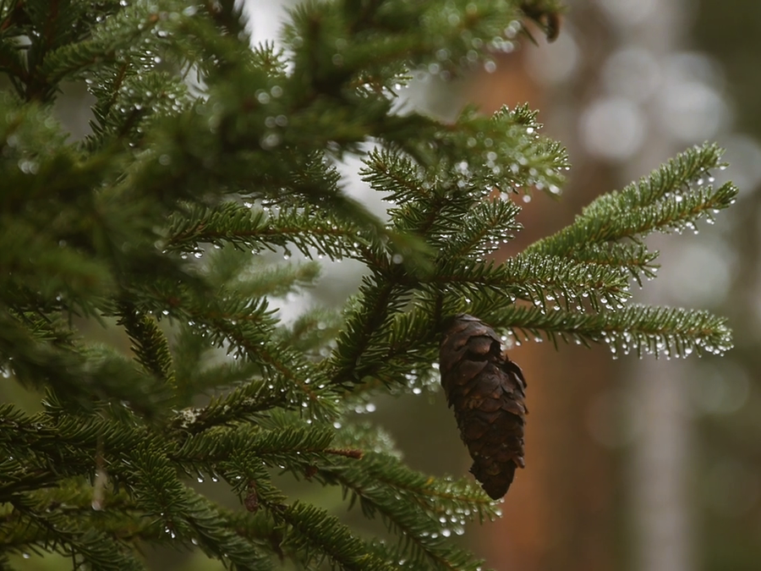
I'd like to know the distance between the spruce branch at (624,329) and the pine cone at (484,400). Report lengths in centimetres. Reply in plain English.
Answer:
The estimated distance from the pine cone at (484,400) to the spruce branch at (624,329) is 9.4 cm.
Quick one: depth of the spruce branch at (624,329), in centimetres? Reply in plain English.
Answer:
The spruce branch at (624,329) is at a depth of 63.0 cm.
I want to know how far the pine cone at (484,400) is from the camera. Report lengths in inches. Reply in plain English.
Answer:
The pine cone at (484,400) sits 23.2 in from the camera.
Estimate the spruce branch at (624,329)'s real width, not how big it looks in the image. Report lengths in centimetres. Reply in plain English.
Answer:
Width-wise, the spruce branch at (624,329) comes in at 2.7 cm.
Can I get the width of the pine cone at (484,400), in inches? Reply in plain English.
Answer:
For the pine cone at (484,400), the width is 1.6 in.
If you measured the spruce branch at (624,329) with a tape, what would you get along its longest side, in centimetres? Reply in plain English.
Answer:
The estimated length of the spruce branch at (624,329) is 13.5 cm.
